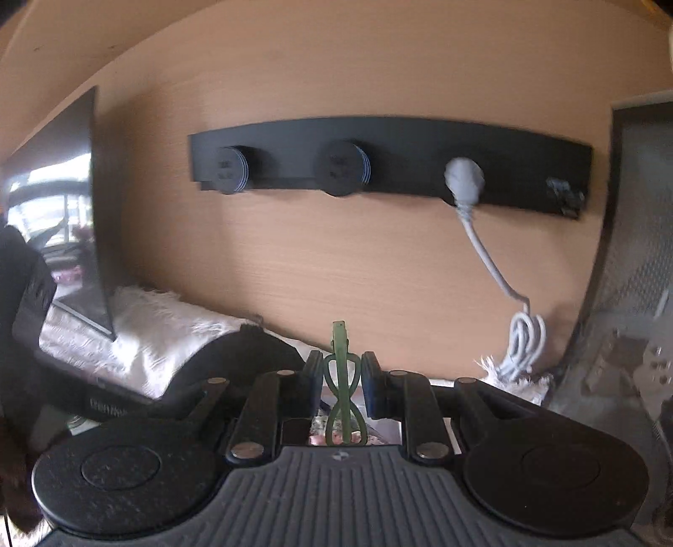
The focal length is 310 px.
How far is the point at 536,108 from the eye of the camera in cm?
21.8

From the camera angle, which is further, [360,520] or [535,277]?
[535,277]

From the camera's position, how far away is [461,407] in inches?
3.04

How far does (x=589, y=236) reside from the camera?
24.5cm

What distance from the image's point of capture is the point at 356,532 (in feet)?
0.121

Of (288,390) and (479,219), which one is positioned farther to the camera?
(479,219)

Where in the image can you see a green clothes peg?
(343, 378)

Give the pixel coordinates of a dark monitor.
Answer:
(63, 219)

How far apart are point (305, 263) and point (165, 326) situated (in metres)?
0.264

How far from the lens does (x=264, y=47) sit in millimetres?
275

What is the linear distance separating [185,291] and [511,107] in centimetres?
50.9

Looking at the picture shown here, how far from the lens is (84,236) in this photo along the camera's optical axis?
348mm

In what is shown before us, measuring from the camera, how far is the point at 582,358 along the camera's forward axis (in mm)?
227

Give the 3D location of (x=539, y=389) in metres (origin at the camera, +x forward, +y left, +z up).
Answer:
(0.299, -0.237, -0.124)

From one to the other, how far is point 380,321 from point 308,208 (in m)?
0.157

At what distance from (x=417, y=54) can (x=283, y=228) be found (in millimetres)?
248

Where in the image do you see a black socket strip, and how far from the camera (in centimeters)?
[378, 160], 28.3 centimeters

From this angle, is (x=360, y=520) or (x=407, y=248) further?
(x=407, y=248)

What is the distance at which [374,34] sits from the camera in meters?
0.238

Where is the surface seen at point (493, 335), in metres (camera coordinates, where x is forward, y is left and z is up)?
(0.328, -0.179, -0.059)
